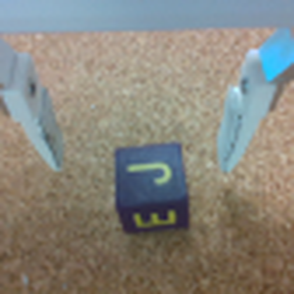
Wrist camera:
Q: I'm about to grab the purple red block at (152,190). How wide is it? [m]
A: 0.035 m
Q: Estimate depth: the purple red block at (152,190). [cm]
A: 18.3 cm
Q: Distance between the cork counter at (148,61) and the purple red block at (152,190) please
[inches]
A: 5.2 in
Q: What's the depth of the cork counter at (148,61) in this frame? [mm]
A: 283 mm
